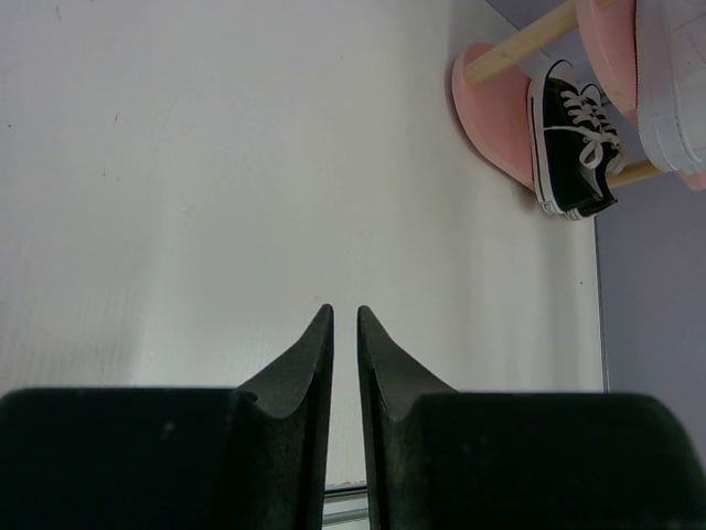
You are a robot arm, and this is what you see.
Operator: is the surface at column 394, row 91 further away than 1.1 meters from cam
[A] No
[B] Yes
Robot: A
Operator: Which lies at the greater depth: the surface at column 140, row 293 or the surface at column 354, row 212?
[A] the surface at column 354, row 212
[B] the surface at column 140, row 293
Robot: A
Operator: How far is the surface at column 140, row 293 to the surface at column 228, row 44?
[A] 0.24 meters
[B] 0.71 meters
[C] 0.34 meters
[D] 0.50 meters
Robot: A
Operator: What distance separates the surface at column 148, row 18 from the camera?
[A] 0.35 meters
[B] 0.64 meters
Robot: A
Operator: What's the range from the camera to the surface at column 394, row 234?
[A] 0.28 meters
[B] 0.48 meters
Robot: B
